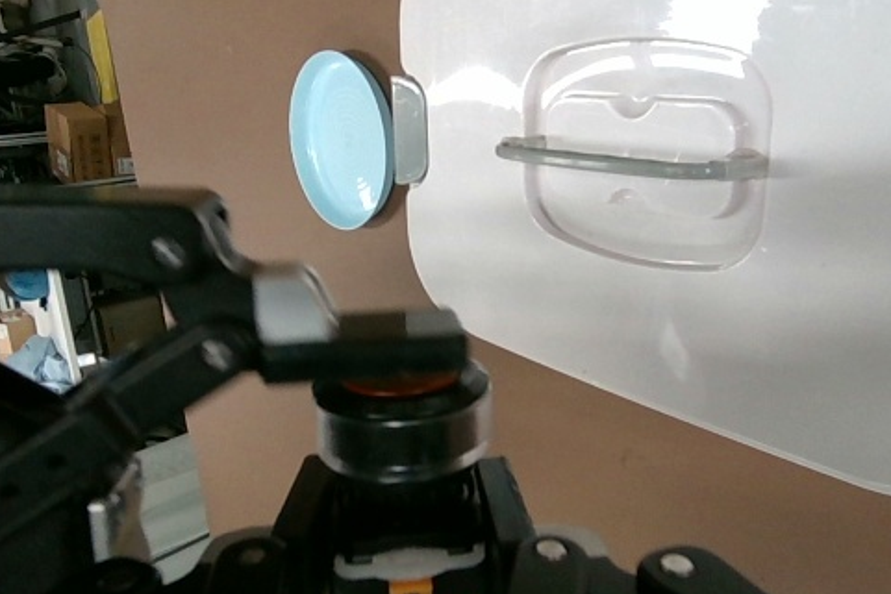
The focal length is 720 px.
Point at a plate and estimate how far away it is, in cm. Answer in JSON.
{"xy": [338, 123], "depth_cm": 73.3}
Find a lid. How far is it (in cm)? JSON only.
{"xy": [730, 76], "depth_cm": 27.2}
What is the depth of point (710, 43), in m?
0.275
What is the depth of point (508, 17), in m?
0.350
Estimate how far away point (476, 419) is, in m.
0.129
